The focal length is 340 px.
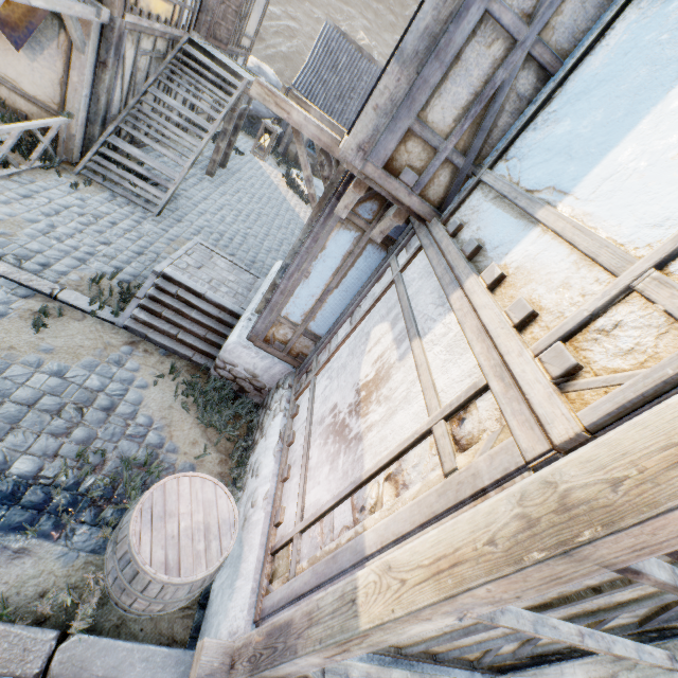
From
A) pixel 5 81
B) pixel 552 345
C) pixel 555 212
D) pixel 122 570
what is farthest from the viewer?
pixel 5 81

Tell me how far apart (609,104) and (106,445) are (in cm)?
561

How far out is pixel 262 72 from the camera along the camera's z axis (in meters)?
18.3

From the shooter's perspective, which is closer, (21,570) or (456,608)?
(456,608)

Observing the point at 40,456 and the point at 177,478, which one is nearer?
the point at 177,478

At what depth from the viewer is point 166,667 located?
302 centimetres

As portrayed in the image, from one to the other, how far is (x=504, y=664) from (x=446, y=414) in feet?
12.1

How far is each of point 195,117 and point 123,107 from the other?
1607 millimetres

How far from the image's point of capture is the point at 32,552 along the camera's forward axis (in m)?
3.16

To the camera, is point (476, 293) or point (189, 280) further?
point (189, 280)

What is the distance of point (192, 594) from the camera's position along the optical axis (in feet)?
9.61

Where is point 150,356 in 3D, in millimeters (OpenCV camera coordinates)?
(-2940, 273, 5301)

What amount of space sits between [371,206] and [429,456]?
3.02 meters

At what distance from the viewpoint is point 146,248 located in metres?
7.01

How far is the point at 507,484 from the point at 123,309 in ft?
19.4

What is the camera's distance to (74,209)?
662cm

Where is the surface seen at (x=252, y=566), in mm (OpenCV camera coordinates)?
(-819, 2155, 3215)

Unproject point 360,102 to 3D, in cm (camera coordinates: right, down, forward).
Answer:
(109, -1183, 1694)

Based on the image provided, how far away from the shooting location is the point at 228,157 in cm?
1213

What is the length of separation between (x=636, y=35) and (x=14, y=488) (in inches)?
247

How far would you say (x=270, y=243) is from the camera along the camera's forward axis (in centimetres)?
1038

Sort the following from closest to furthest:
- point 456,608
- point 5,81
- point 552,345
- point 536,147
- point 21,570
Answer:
point 456,608 → point 552,345 → point 536,147 → point 21,570 → point 5,81

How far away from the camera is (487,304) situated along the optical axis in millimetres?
2119
